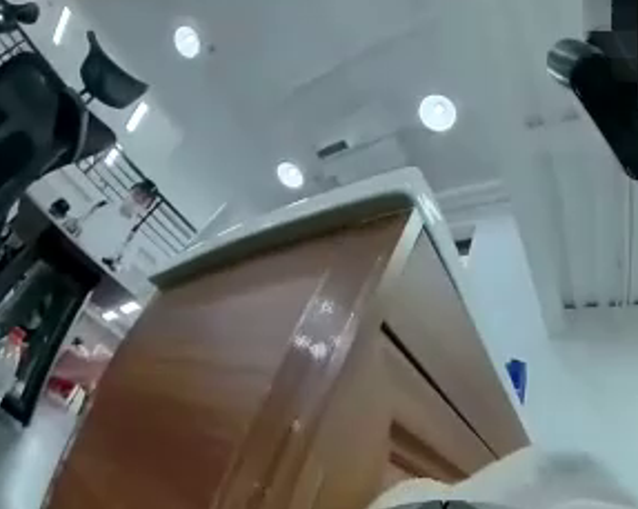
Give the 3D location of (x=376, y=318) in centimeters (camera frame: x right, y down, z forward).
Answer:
(2.6, 2.9, 15.4)

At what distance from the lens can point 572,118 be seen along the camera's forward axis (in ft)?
6.031

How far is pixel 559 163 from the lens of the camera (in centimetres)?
210.2

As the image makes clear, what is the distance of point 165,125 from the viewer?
22.814ft

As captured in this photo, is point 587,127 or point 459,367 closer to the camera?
point 459,367

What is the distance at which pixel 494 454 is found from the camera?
0.802 ft

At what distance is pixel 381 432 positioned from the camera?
0.470ft

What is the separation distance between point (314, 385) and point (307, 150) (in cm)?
737.9

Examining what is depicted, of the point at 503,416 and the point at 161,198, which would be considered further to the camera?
the point at 161,198

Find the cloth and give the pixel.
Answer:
(541, 483)

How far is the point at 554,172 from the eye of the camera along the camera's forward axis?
2.171m

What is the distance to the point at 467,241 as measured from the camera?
5405 millimetres

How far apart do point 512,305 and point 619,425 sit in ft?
6.156

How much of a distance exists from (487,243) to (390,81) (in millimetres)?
3121

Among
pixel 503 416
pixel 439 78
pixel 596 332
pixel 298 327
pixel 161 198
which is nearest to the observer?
pixel 298 327

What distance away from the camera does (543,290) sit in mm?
2639

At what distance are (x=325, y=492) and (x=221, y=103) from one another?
8.248 m

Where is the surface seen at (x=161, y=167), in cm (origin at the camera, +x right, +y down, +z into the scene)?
(-302.4, -169.2, 678.0)
